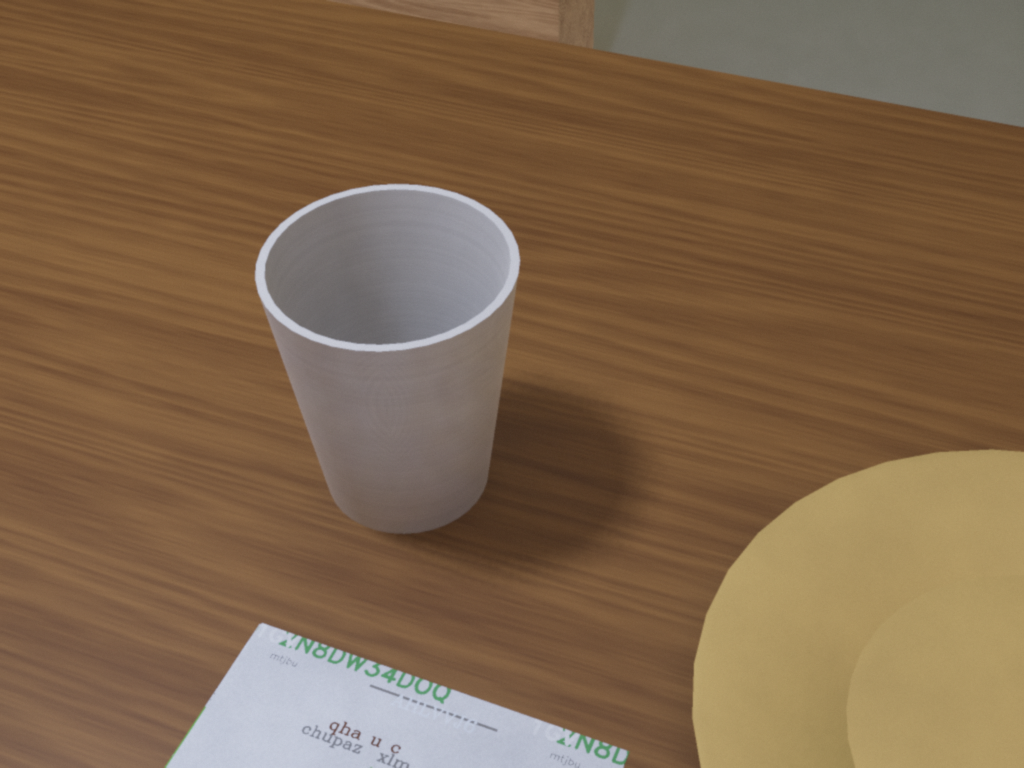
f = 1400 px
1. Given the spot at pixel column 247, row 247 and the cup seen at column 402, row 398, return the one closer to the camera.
cup seen at column 402, row 398
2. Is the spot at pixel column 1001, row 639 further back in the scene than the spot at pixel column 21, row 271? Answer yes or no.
No.
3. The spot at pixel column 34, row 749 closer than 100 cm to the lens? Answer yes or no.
Yes.
